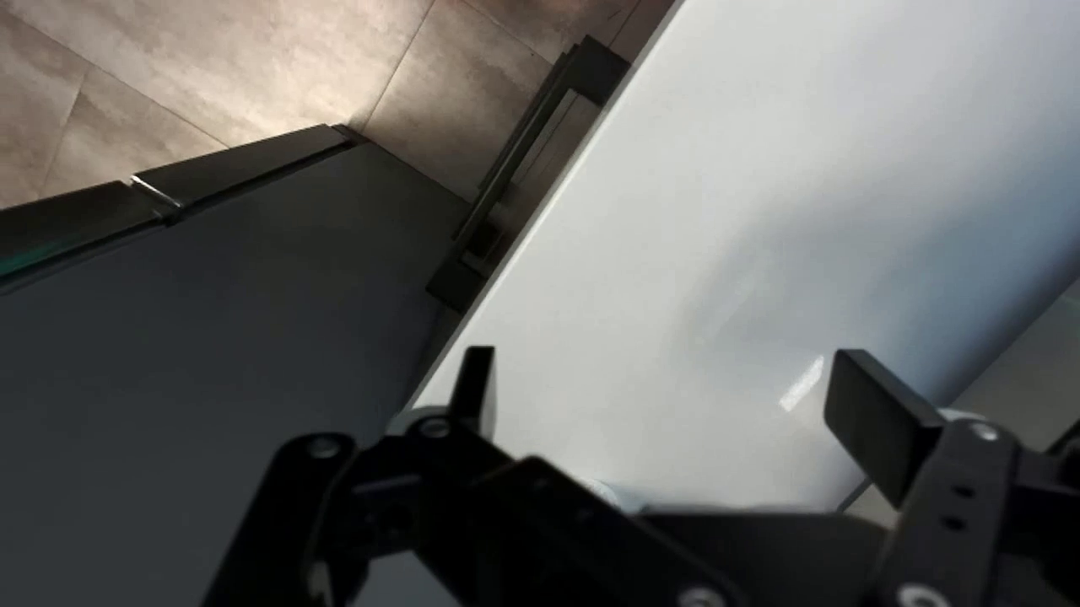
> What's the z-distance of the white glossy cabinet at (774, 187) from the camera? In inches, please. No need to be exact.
Approximately 13 inches.
